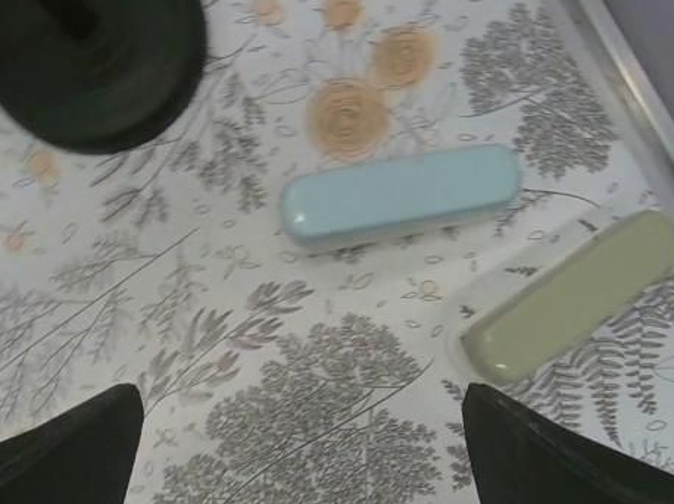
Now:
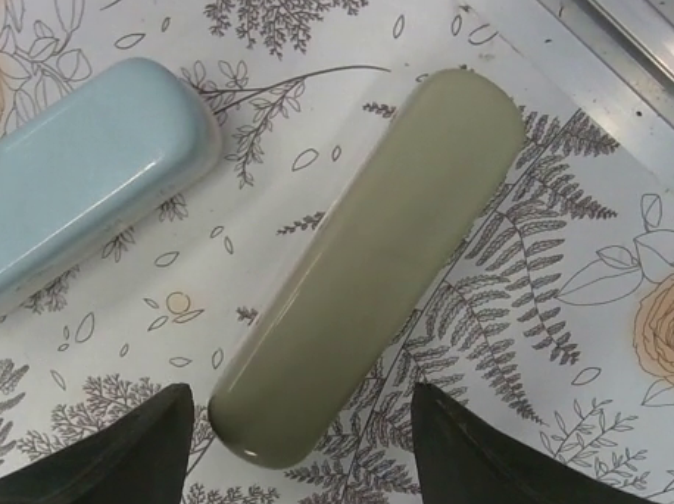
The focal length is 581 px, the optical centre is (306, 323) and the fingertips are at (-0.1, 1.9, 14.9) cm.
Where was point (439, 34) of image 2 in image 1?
[632, 200]
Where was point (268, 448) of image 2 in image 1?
[512, 365]
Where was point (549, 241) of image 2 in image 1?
[657, 333]
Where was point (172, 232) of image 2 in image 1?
[443, 246]
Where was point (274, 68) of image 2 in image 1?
[538, 182]
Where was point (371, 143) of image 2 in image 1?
[581, 240]
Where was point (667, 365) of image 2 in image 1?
out of view
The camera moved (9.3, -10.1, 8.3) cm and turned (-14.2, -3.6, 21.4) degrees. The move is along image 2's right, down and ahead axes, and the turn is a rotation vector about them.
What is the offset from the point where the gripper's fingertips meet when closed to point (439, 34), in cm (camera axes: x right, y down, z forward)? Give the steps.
Match in image 1: (632, 200)
Lens distortion: small
Corrected for the turn = (632, 200) rotated by (14.2, 3.6, -21.4) degrees = (616, -109)
Shift in x = 616 - 439 = 177 px
Pixels from centre = 616 - 306 = 310 px
Depth = (focal length · move right - pixels from centre · move ahead) / shift = (581 · 9.3 - 310 · 8.3) / 177 = (5403.3 - 2573) / 177 = 2830.3 / 177 = 16.0 cm
Right of the camera = (x - centre x) · depth / focal length = (439 - 306) · 16.0 / 581 = 3.7 cm
Down from the camera = (y - centre y) · depth / focal length = (34 - 323) · 16.0 / 581 = -8.0 cm
From the fingertips = (right, down, depth) - fingertips = (3.7, -8.0, 16.0) - (-0.1, 1.9, 14.9) = (3.8, -9.9, 1.1) cm
Is that point where the fingertips would close? no
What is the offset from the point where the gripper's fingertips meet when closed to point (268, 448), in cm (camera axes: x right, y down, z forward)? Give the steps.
Match in image 1: (512, 365)
Lens distortion: small
Corrected for the turn = (512, 365) rotated by (14.2, 3.6, -21.4) degrees = (534, 132)
Shift in y = 132 - 448 = -316 px
Pixels from centre = 132 - 323 = -191 px
Depth = (focal length · move down - pixels from centre · move ahead) / shift = (581 · (-10.1) - (-191) · 8.3) / (-316) = (-5868.1 - (-1585.3)) / (-316) = -4282.8 / (-316) = 13.6 cm
Right of the camera = (x - centre x) · depth / focal length = (268 - 306) · 13.6 / 581 = -0.9 cm
Down from the camera = (y - centre y) · depth / focal length = (448 - 323) · 13.6 / 581 = 2.9 cm
From the fingertips = (right, down, depth) - fingertips = (-0.9, 2.9, 13.6) - (-0.1, 1.9, 14.9) = (-0.8, 1.0, -1.3) cm
Is that point where the fingertips would close? yes
